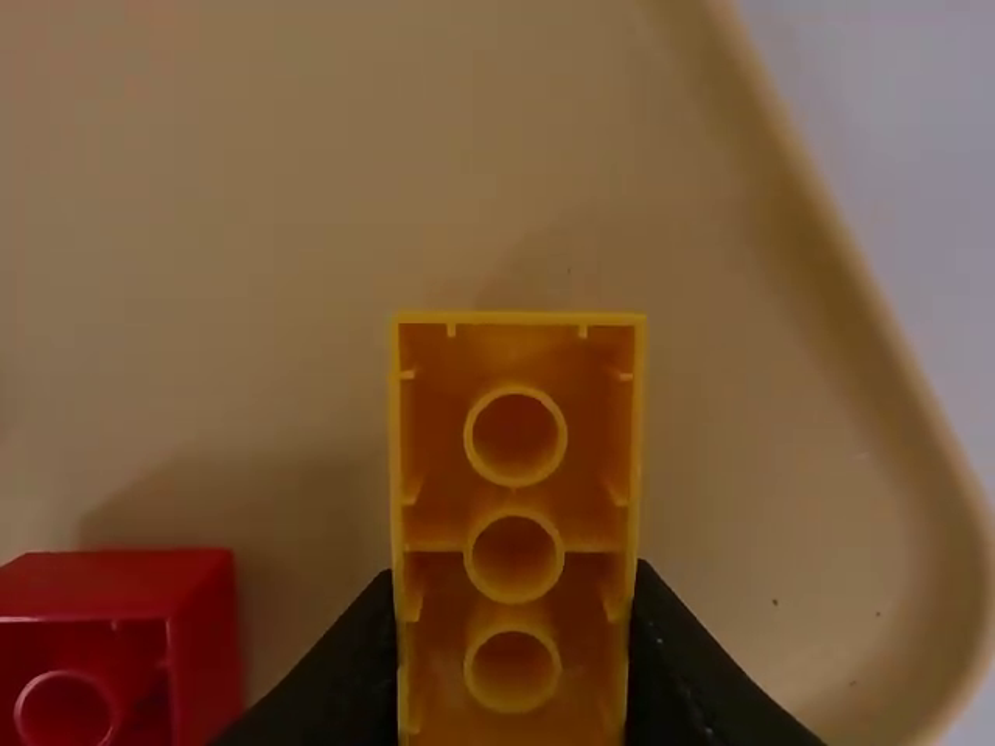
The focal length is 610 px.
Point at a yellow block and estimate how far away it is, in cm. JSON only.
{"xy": [432, 512], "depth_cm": 8.6}
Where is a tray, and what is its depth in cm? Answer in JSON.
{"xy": [313, 201], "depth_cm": 9.6}
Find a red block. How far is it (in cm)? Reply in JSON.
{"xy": [201, 630], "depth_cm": 8.8}
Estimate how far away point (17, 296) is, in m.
0.096
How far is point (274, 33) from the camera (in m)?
0.093
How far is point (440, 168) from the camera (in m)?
0.096
